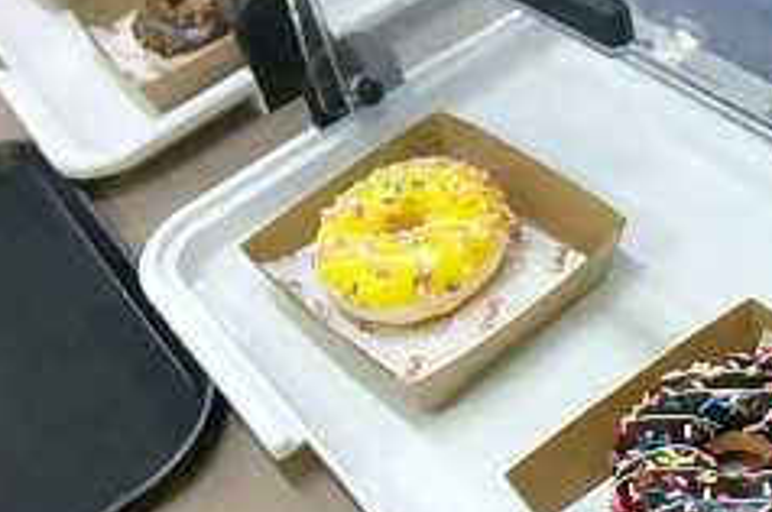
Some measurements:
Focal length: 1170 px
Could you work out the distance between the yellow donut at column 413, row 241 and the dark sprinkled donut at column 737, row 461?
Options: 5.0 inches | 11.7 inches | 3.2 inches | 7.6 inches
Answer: 7.6 inches
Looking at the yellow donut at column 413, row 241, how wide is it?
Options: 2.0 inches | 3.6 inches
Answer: 3.6 inches
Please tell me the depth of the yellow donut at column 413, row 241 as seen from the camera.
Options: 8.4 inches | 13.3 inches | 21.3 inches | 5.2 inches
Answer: 21.3 inches
